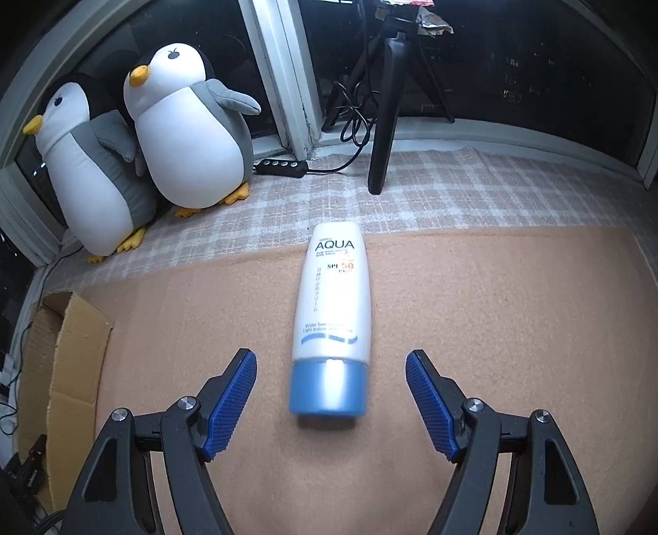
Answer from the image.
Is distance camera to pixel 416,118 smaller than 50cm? Yes
